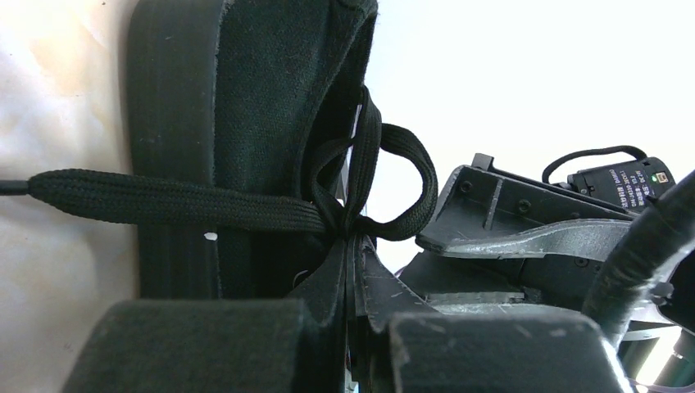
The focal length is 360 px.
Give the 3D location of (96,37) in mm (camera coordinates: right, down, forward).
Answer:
(-70, -44, 96)

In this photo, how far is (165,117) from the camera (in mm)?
101

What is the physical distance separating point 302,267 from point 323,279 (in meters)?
0.04

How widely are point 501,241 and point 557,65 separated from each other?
2.020 ft

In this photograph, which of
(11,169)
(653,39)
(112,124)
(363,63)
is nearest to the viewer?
(11,169)

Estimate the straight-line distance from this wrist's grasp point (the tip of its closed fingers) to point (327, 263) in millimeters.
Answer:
38

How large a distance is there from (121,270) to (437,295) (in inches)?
4.38

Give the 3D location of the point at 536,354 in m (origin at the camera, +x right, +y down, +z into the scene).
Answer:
(0.017, 0.014, 0.032)

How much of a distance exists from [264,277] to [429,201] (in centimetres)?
6.6

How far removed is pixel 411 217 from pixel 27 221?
0.11 metres

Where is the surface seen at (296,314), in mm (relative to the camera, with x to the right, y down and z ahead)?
(-6, 12, 34)

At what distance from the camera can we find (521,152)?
2.330 ft

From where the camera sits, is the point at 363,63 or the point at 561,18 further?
the point at 561,18

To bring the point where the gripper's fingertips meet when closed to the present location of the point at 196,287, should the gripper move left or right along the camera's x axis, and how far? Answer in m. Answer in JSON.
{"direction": "left", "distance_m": 0.047}

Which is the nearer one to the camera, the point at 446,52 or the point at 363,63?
the point at 363,63

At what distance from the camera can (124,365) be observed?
0.102ft

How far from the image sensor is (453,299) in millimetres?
146

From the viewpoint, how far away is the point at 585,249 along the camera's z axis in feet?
0.52

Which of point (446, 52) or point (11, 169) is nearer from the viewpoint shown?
point (11, 169)

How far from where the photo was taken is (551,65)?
2.039 feet

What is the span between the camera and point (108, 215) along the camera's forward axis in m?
0.08

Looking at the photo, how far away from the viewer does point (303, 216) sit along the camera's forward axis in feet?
0.38

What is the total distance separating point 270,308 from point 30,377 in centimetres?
8.3

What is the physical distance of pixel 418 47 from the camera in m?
0.63

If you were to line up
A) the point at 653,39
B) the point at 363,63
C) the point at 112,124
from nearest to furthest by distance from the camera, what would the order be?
the point at 112,124
the point at 363,63
the point at 653,39

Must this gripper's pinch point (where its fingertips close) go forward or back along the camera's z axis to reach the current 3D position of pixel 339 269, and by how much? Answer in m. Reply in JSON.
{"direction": "back", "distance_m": 0.043}

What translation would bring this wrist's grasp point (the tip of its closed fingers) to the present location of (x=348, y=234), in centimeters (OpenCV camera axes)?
(-0.2, -0.5, -1.6)
